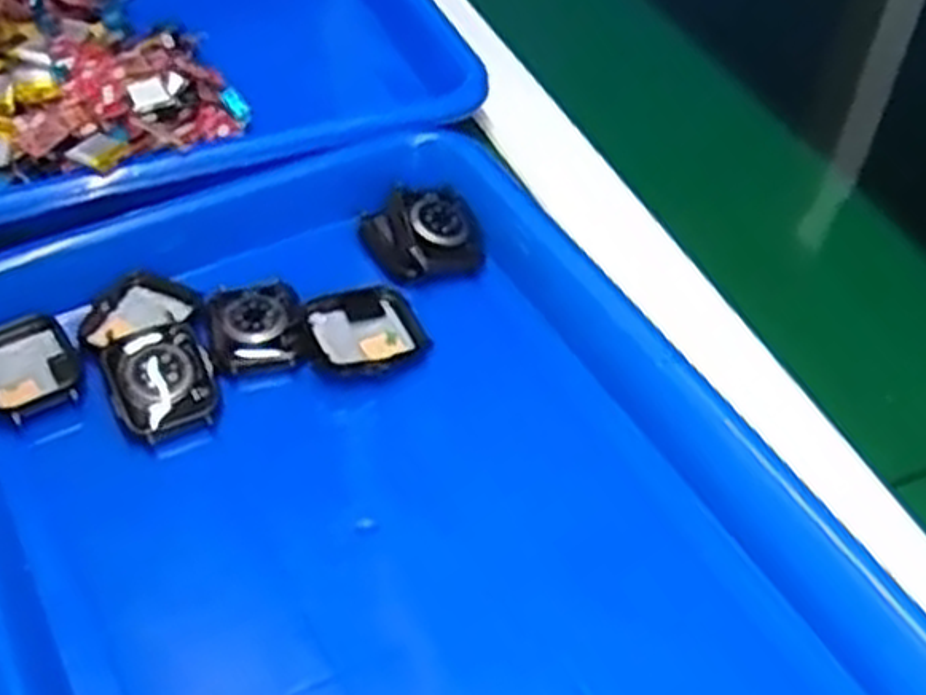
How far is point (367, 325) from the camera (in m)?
0.45
